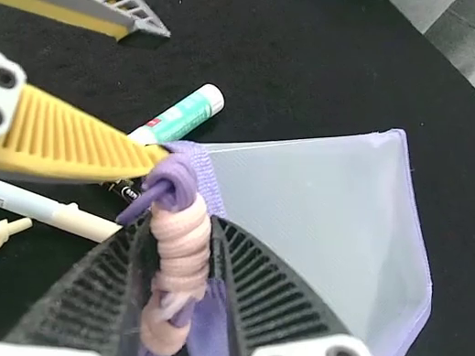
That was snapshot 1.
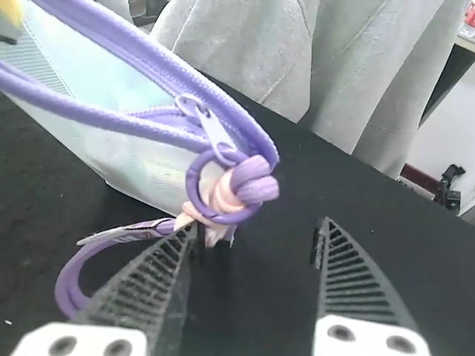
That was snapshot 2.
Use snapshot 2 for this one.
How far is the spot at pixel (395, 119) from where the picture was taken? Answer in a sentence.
The depth is 27.1 in.
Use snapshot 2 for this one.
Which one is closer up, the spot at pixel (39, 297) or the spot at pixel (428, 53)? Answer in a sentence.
I'd say the spot at pixel (39, 297).
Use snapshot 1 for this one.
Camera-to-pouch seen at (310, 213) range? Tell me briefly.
Estimated at 11.4 in.
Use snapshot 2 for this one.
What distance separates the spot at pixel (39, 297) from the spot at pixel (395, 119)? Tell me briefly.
26.7 in or so.
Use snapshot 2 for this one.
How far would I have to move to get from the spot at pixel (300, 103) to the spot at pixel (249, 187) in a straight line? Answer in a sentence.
They're about 18.5 in apart.
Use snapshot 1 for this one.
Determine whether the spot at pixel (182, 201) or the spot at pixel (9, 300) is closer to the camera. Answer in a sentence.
It looks like the spot at pixel (182, 201) is nearer.
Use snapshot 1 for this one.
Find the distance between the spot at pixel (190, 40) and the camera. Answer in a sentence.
I'd estimate 12.1 in.
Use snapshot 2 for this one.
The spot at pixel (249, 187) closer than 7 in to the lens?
yep
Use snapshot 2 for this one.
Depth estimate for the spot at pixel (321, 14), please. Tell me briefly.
Around 19.3 in.
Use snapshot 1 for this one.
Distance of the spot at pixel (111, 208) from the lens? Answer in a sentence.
It's about 9.2 in away.
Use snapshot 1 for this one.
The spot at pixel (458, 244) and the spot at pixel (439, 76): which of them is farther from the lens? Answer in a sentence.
The spot at pixel (439, 76) is further.
